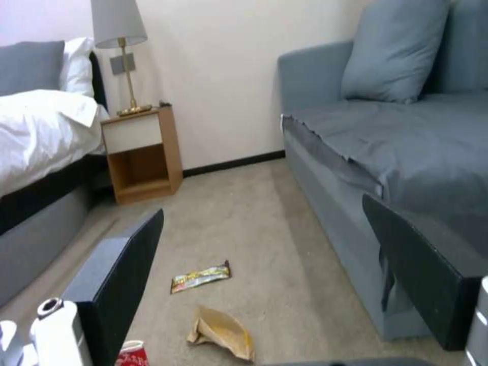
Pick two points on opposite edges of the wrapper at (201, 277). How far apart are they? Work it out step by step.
True span ~ 20.8 cm
Edges: (171, 287), (230, 268)
Span in pixels = sqrt((230 - 171)**2 + (287 - 268)**2) = 62 px
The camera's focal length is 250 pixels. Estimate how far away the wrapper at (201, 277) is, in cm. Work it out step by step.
Depth = focal length * true span / span in pixels = 250 * 20.8 / 62 = 83.9 cm
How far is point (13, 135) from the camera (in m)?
1.01
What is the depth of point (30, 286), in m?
1.03
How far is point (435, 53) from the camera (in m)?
1.06
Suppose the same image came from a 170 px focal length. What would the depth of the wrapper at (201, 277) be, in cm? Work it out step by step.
Depth = focal length * true span / span in pixels = 170 * 20.8 / 62 = 57.0 cm
